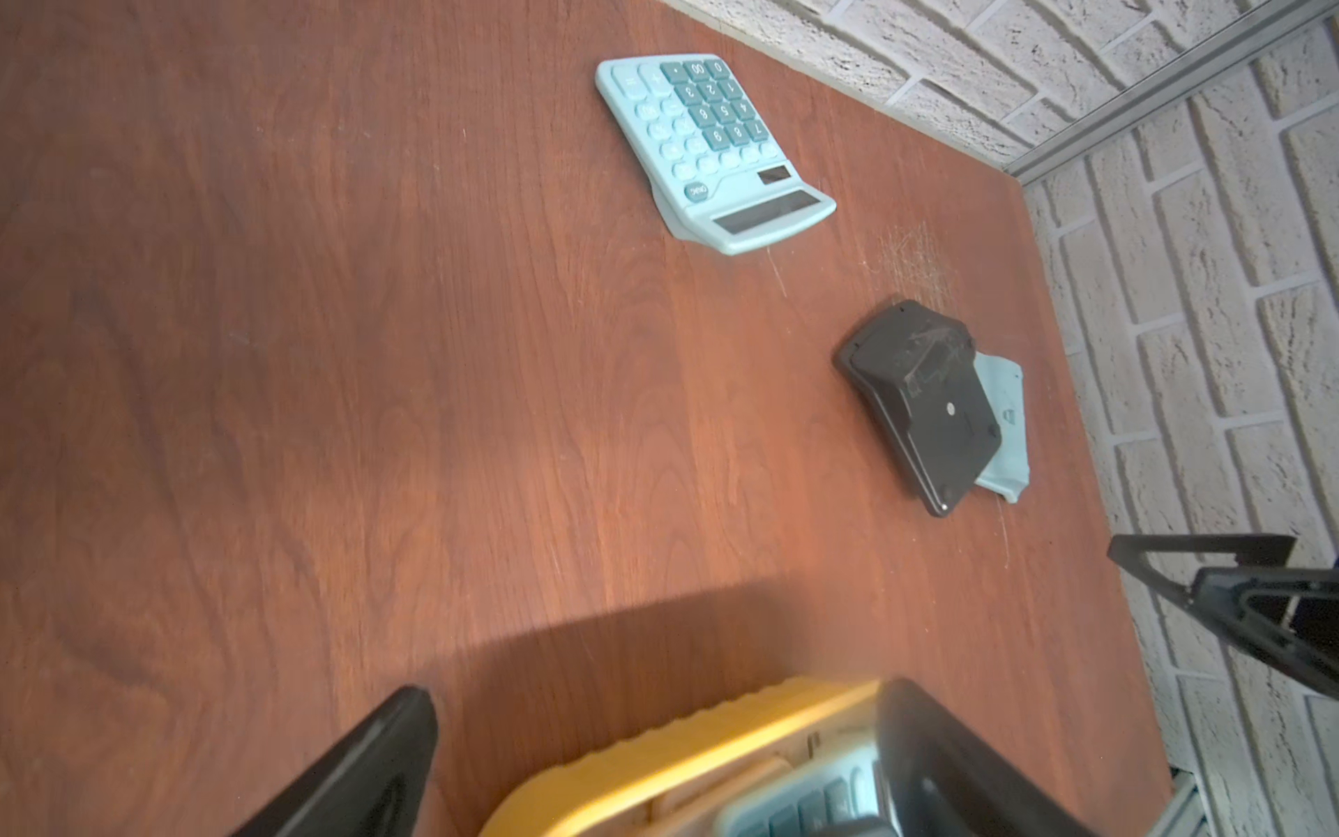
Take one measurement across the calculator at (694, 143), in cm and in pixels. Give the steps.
True size ~ 15.1 cm
Edges: (627, 58), (773, 242)
Apparent size = sqrt((773 - 627)**2 + (242 - 58)**2) = 235 px
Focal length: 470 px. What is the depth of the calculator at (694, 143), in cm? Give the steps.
Depth = focal length * true size / apparent size = 470 * 15.1 / 235 = 30.2 cm
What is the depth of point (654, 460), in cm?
27.1
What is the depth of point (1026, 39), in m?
0.465
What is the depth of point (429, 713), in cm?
9.5
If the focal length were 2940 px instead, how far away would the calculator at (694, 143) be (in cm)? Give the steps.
Depth = focal length * true size / apparent size = 2940 * 15.1 / 235 = 188.9 cm
